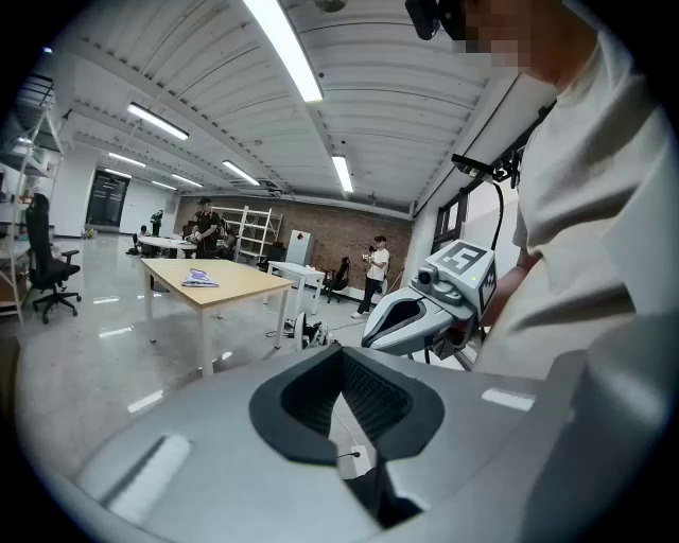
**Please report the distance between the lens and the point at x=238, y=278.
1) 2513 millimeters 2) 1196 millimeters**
2

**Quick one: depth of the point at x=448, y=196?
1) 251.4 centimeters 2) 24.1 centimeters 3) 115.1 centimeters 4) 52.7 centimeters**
1

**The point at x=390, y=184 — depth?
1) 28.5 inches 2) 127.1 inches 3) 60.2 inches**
2

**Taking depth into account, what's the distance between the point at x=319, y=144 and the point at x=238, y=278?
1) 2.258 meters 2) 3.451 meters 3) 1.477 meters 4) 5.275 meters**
1

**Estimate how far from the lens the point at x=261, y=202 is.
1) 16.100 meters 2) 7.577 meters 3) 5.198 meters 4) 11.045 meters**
3

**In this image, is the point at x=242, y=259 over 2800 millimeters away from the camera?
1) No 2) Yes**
2

